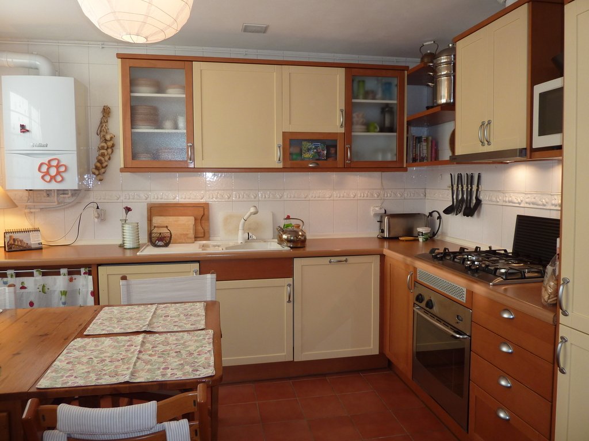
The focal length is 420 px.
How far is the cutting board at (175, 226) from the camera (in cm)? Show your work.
Endpoints: (151, 224), (194, 224)
True size ≈ 31.6 cm
Size in pixels = 194 - 151 = 43 px
Distance from the camera = focal length * true size / size in pixels = 420 * 31.6 / 43 = 308.7 cm
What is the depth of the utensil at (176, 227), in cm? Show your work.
Endpoints: (151, 224), (194, 224)
True size ≈ 31.8 cm
Size in pixels = 194 - 151 = 43 px
Distance from the camera = focal length * true size / size in pixels = 420 * 31.8 / 43 = 310.6 cm
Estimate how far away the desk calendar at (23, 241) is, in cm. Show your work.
Endpoints: (4, 241), (41, 238)
True size ≈ 25.7 cm
Size in pixels = sqrt((41 - 4)^2 + (241 - 238)^2) = 37 px
Distance from the camera = focal length * true size / size in pixels = 420 * 25.7 / 37 = 291.7 cm
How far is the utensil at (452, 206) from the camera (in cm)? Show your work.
Endpoints: (452, 175), (444, 214)
True size ≈ 28.7 cm
Size in pixels = sqrt((452 - 444)^2 + (214 - 175)^2) = 40 px
Distance from the camera = focal length * true size / size in pixels = 420 * 28.7 / 40 = 301.4 cm
